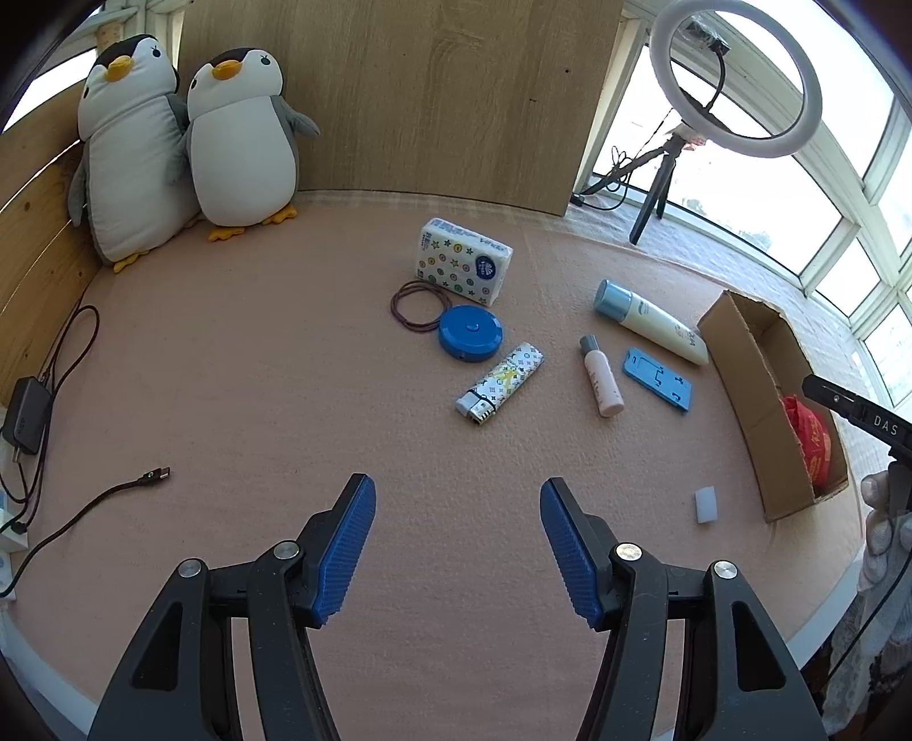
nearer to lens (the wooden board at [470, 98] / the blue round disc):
The blue round disc.
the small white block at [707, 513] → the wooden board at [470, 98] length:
48.2cm.
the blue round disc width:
4.8cm.
